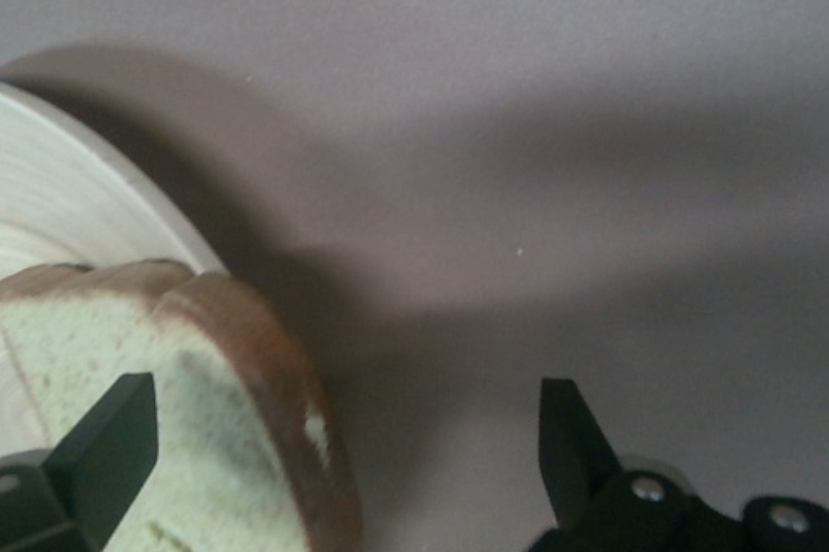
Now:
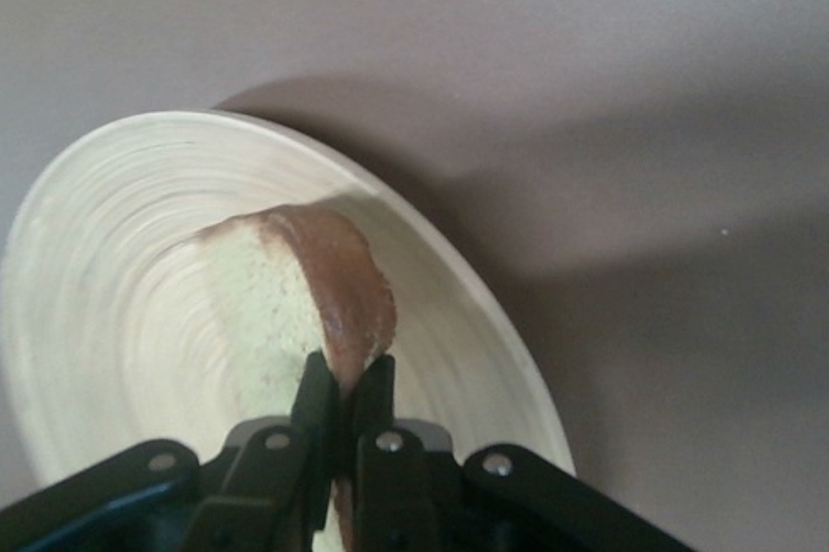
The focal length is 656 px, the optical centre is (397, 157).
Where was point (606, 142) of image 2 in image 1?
[403, 142]
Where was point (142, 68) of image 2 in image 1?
out of view
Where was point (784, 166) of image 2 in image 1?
[581, 182]
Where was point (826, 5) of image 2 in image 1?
[630, 7]
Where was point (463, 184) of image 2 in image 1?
[252, 179]
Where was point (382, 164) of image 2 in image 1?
[168, 150]
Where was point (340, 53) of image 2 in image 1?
[126, 19]
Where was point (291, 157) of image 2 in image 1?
[42, 133]
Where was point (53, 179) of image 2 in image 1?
out of view
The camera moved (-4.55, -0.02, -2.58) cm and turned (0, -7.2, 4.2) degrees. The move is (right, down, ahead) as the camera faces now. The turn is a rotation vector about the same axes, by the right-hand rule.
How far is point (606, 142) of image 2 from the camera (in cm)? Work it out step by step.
Match in image 1: (403, 142)
Lens distortion: small
With the camera's turn undone = (403, 142) rotated by (0, 7.2, -4.2) degrees = (485, 138)
Shift in x = 485 - 606 = -121 px
Pixels from centre = 485 - 397 = 88 px
Depth = (focal length * move right - pixels from centre * move ahead) / shift = (656 * (-4.55) - 88 * (-2.58)) / (-121) = (-2984.8 - (-227.04)) / (-121) = -2757.76 / (-121) = 22.8 cm
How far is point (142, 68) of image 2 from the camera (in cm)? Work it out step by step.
Match in image 1: out of view, so can't triangulate
Depth by eye ~ 31.3 cm
